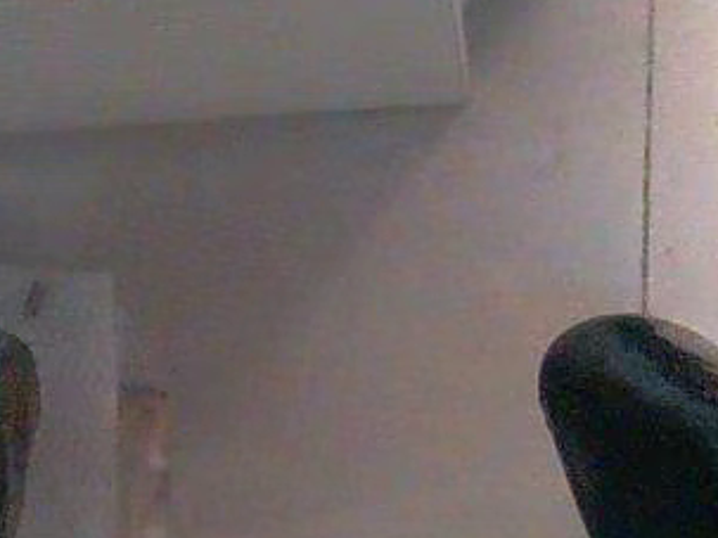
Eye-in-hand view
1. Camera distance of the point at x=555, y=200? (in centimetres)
roughly 57.3 centimeters
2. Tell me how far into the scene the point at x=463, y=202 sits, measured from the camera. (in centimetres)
roughly 57.8 centimeters
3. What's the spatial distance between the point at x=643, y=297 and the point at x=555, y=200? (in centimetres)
roughly 7.3 centimeters
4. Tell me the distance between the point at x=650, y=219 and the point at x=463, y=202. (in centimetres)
roughly 10.4 centimeters
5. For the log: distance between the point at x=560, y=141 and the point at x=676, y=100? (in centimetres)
roughly 6.6 centimeters
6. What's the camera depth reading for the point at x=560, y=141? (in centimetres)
roughly 57.3 centimeters
